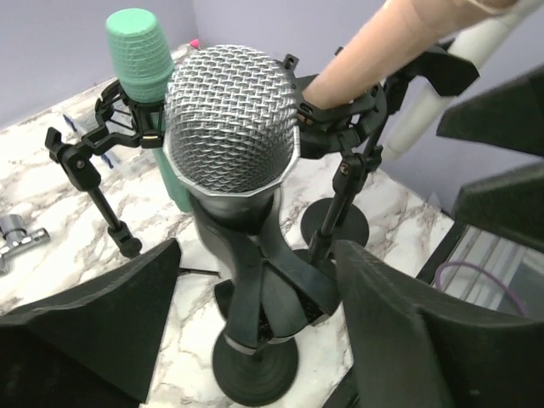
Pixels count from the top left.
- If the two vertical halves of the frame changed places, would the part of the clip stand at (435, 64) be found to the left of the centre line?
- yes
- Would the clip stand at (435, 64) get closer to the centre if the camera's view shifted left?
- no
